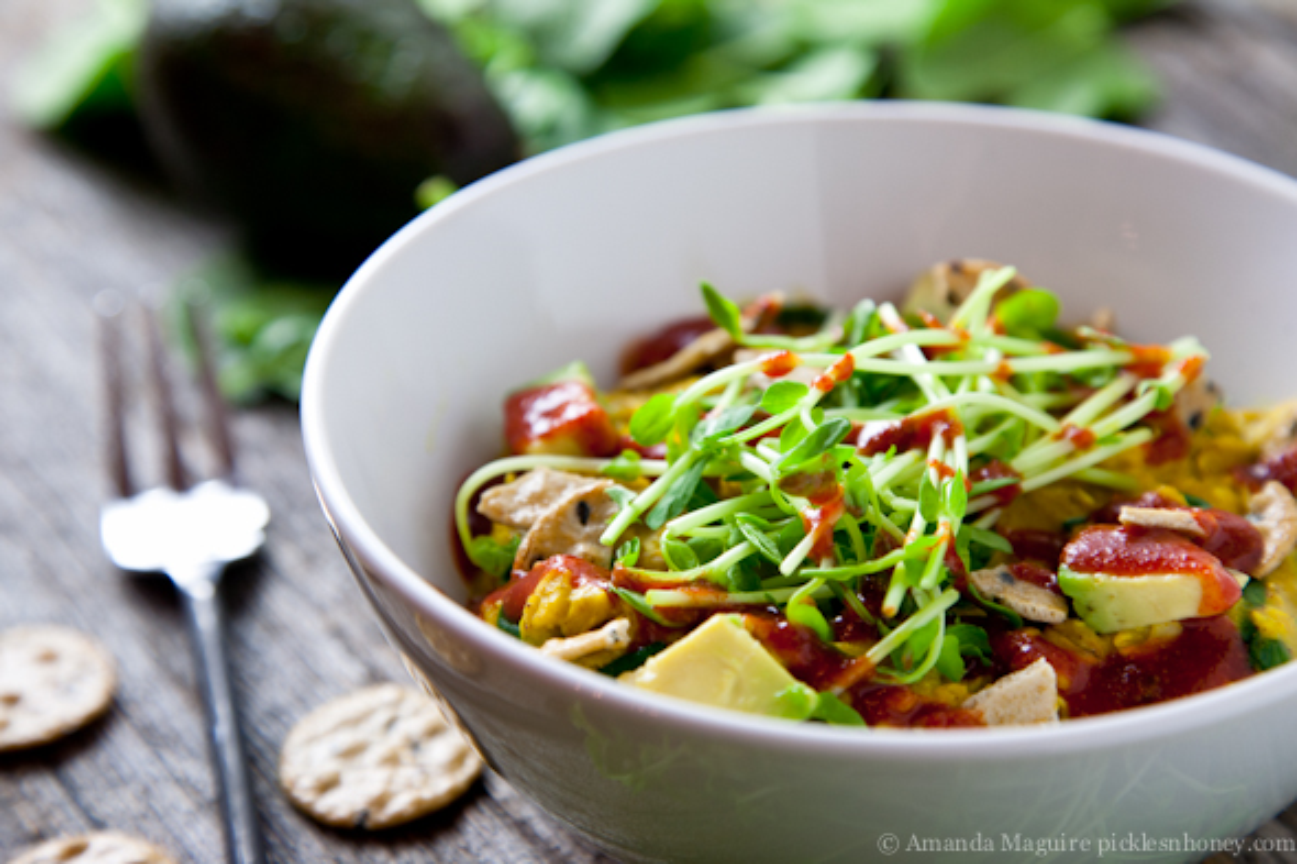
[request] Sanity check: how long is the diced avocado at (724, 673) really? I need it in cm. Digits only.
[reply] 2.9
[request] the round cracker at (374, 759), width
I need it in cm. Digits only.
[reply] 3.7
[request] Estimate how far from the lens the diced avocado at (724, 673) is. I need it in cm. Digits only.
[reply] 27.6
